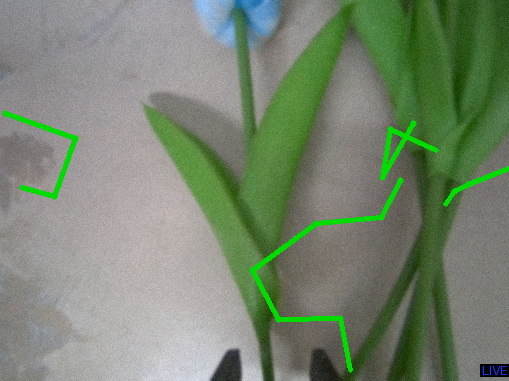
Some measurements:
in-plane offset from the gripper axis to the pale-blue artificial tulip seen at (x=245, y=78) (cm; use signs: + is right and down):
[-1, -9]
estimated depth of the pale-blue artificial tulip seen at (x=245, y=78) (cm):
11
